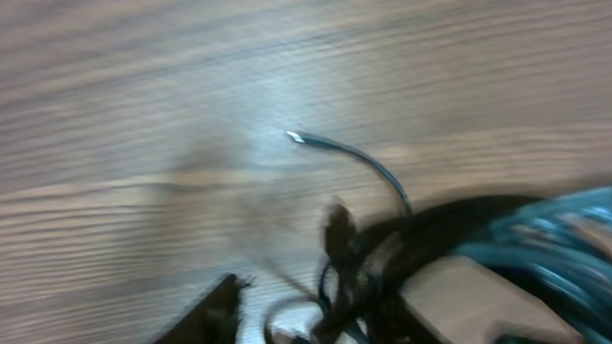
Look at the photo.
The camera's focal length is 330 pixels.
Prompt: Determine whether the spot at pixel (308, 19) or the spot at pixel (466, 219) is closer to the camera.
Response: the spot at pixel (308, 19)

Prompt: Distance of the spot at pixel (480, 118) from the lens? Give it in cm.
Response: 28.9 cm

Prompt: Is the separation between the spot at pixel (37, 185) and the camera under 30 cm?
Response: yes

Prompt: For this image, determine the depth of the spot at pixel (226, 40). Give it in cm.
Response: 23.6 cm

Prompt: Could you check if the spot at pixel (28, 84) is closer to the camera than 10 cm?
Response: no

Prompt: please estimate depth for the spot at pixel (347, 110)
Give it in cm.
Response: 26.0 cm

